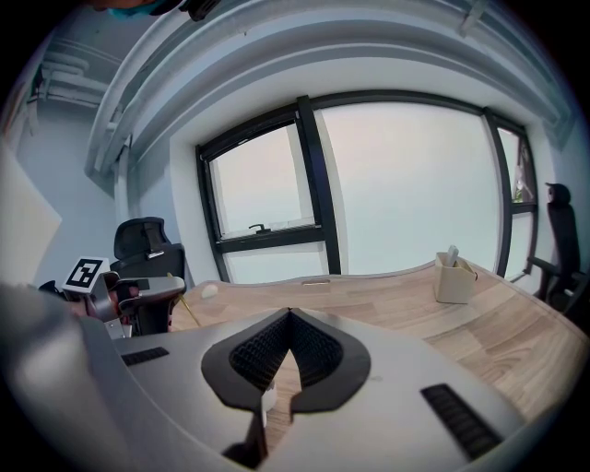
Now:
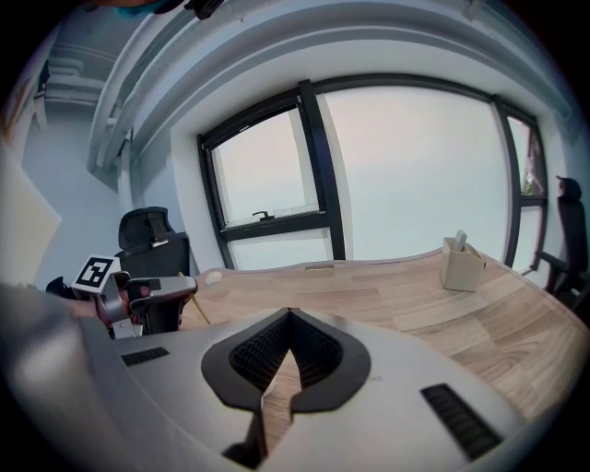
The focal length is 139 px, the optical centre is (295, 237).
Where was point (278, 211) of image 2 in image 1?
[275, 224]
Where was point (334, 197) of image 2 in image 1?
[329, 212]
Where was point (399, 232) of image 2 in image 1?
[393, 245]
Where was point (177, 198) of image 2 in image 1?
[174, 208]
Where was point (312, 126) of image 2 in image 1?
[309, 142]
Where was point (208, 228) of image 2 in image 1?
[204, 239]
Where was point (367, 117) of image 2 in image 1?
[362, 133]
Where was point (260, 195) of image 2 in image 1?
[256, 208]
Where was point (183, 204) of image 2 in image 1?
[180, 214]
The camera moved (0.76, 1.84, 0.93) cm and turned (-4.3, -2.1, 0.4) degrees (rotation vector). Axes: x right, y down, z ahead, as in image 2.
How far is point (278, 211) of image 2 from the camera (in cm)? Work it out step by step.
In image 1: (275, 224)
Lens distortion: small
Corrected for the turn = (275, 224) rotated by (4.3, 2.1, -0.4) degrees = (280, 214)
Shift in y = 214 − 211 = 3 px, too small to triangulate
Depth by eye ≈ 92.4 cm
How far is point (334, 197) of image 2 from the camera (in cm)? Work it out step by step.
In image 1: (329, 212)
Lens distortion: small
Corrected for the turn = (329, 212) rotated by (4.3, 2.1, -0.4) degrees = (335, 200)
Shift in y = 200 − 197 = 3 px, too small to triangulate
Depth by eye ≈ 71.7 cm
